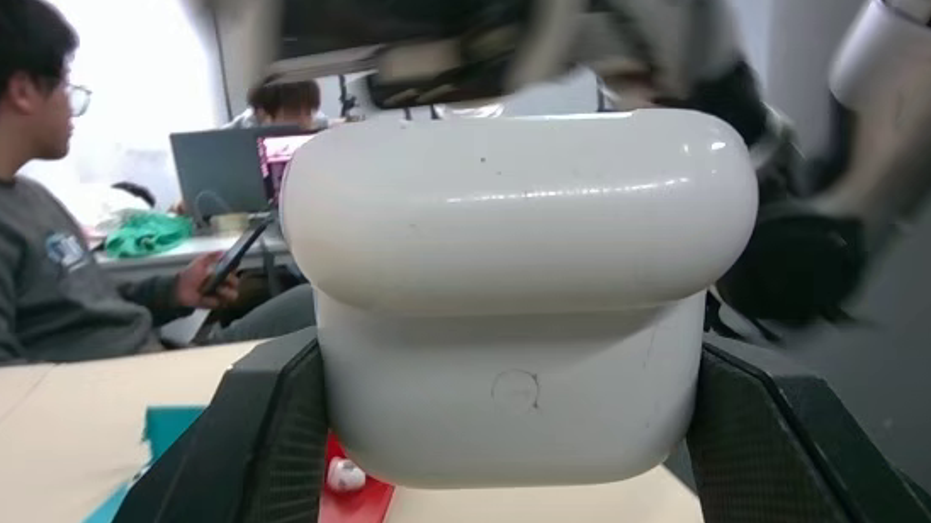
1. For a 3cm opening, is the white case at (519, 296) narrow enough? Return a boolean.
false
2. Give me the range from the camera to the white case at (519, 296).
In camera coordinates, the white case at (519, 296) has a depth of 7.7cm.
